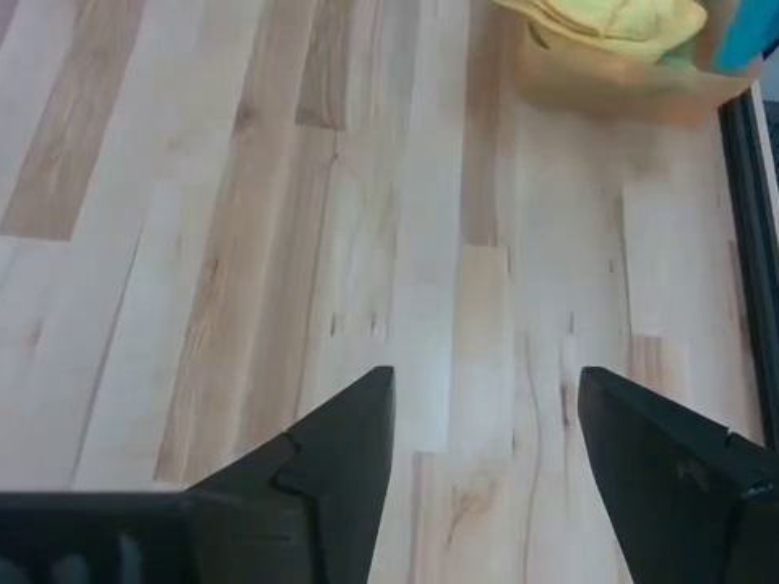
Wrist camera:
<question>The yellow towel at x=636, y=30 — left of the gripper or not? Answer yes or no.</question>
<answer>No.</answer>
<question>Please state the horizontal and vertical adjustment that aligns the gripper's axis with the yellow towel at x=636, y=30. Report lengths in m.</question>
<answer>Right: 0.136 meters; up: 0.104 meters.</answer>
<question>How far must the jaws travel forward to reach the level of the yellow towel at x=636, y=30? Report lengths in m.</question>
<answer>0.336 meters.</answer>
